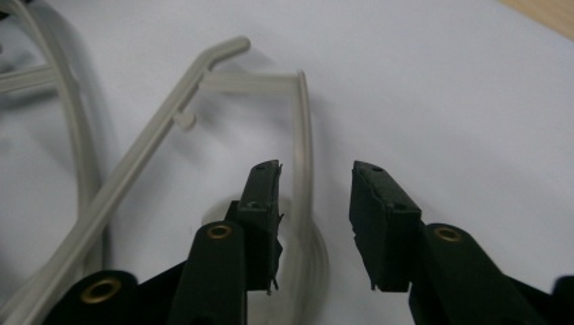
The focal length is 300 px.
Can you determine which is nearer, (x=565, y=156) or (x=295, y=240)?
(x=295, y=240)

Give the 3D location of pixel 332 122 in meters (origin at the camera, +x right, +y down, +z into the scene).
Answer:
(0.027, -0.023, 0.174)

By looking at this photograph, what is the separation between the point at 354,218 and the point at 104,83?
0.570 ft

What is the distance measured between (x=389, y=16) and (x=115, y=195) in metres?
0.206

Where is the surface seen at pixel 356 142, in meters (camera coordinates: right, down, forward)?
(0.040, -0.011, 0.169)

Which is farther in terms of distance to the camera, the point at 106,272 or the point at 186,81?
the point at 186,81

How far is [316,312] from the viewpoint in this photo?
0.454 ft

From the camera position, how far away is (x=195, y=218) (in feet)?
0.504

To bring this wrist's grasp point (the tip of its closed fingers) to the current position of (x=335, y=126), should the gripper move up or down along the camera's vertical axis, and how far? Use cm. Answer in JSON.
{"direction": "up", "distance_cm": 2.7}

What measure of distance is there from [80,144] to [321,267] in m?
0.148

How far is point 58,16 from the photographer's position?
0.199 m

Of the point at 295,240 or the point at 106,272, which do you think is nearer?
the point at 106,272

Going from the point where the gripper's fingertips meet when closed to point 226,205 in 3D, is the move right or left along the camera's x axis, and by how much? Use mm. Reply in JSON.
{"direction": "left", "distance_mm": 41}

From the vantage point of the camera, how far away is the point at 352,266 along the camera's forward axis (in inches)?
5.76

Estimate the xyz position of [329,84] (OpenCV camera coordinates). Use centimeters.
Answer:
(2.7, -4.8, 18.3)

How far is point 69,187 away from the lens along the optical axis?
0.158 m

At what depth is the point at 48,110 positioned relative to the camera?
0.571 ft

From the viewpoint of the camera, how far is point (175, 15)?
202 mm

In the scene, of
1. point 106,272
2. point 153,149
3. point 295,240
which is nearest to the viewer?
point 106,272

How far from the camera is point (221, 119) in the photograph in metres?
0.174

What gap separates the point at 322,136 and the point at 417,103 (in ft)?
0.207

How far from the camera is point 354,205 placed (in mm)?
95

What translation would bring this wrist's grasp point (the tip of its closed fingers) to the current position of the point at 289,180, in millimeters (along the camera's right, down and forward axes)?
(-8, 4, 49)

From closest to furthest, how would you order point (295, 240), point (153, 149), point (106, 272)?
point (106, 272) < point (295, 240) < point (153, 149)

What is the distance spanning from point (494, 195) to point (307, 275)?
111mm

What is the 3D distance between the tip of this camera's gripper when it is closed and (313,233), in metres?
0.048
